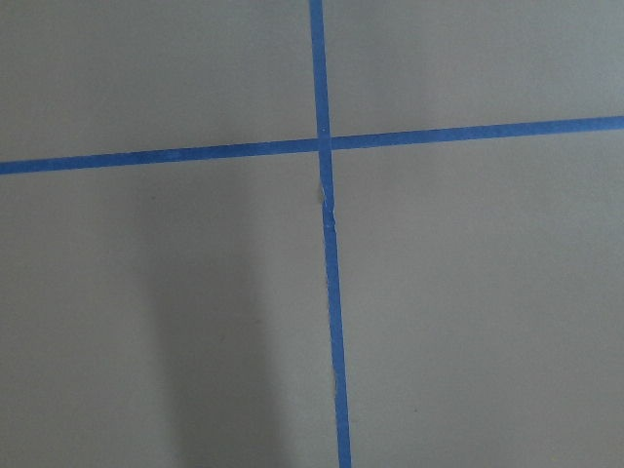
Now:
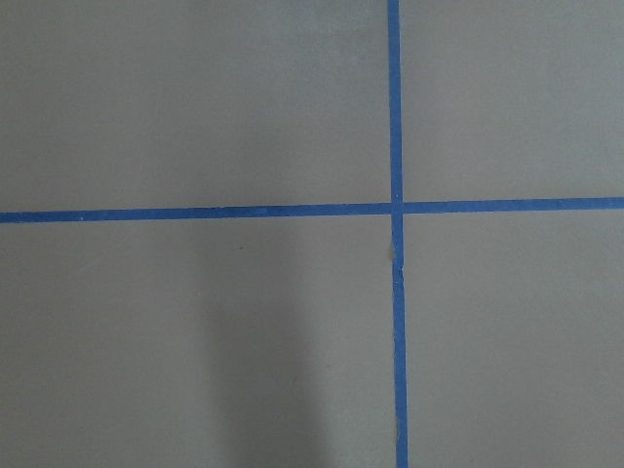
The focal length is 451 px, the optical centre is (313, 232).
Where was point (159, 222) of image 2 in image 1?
[60, 173]
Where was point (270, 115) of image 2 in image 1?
[177, 44]
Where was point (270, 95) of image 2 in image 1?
[176, 20]
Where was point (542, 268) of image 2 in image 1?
[483, 203]
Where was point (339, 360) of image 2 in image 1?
[270, 314]
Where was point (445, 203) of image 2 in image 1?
[376, 136]
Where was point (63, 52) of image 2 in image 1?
out of view
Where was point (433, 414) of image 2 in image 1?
[373, 365]
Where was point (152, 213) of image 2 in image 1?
[51, 162]
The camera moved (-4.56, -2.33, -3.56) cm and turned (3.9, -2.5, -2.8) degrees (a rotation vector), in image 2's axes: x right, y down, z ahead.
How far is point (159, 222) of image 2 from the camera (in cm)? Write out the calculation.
In image 1: (60, 173)
Lens distortion: small
Without the rotation = (60, 173) rotated by (-3.9, 2.5, 2.8) degrees = (89, 194)
Disparity in x = 89 - 159 = -70 px
Pixels from centre = 89 - 313 = -224 px
Depth = (focal length × move right - pixels from centre × move ahead) / disparity = (451 × (-4.56) - (-224) × (-3.56)) / (-70) = (-2056.56 - 797.44) / (-70) = -2854 / (-70) = 40.8 cm
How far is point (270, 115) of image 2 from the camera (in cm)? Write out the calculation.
In image 1: (177, 44)
Lens distortion: small
Without the rotation = (177, 44) rotated by (-3.9, 2.5, 2.8) degrees = (210, 75)
Disparity in x = 210 - 270 = -60 px
Pixels from centre = 210 - 313 = -103 px
Depth = (focal length × move right - pixels from centre × move ahead) / disparity = (451 × (-4.56) - (-103) × (-3.56)) / (-60) = (-2056.56 - 366.68) / (-60) = -2423.24 / (-60) = 40.4 cm
